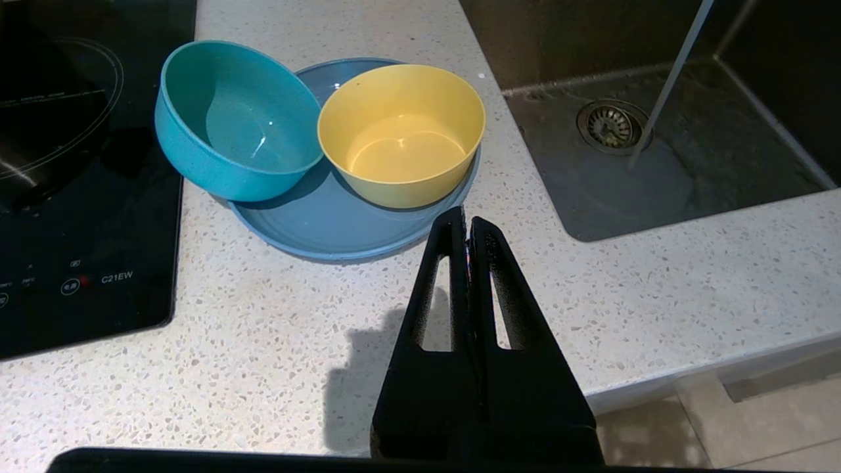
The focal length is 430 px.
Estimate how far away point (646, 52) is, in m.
0.64
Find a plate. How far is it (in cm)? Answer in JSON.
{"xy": [319, 222], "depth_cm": 31.5}
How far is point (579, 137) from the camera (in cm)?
59.5
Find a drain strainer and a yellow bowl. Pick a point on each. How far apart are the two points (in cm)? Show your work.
Drain strainer: at (612, 119), depth: about 61.3 cm
Yellow bowl: at (401, 119), depth: about 34.8 cm
Difference across the image: about 30.1 cm
Depth difference = 61.3 - 34.8 = 26.5 cm
Total distance = sqrt(difference across the image^2 + depth difference^2) = sqrt(30.1^2 + 26.5^2) = 40.1 cm
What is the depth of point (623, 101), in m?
0.63
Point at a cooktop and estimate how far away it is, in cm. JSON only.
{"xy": [89, 176], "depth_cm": 34.8}
